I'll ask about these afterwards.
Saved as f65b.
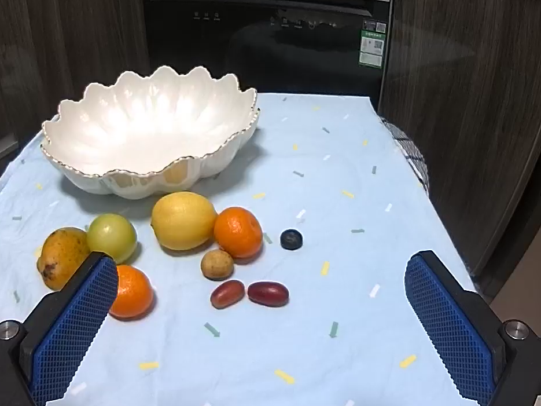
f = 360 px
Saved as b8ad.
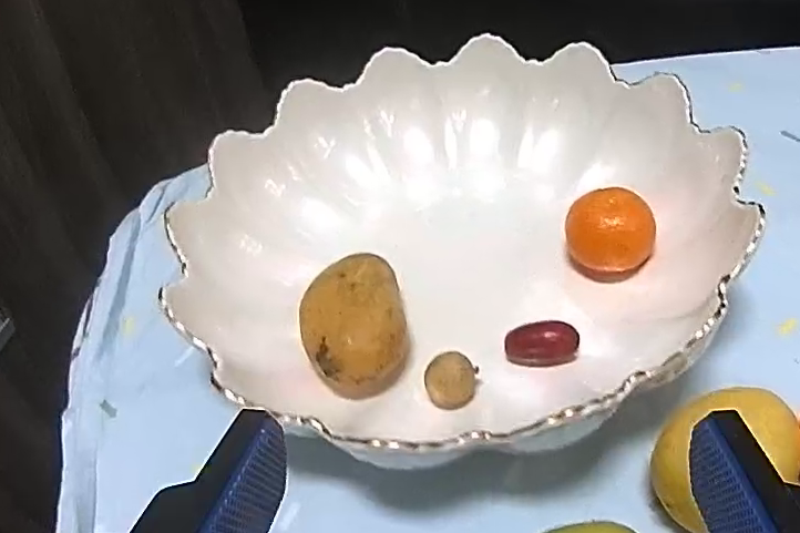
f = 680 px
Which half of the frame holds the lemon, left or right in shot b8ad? right
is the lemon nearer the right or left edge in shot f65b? left
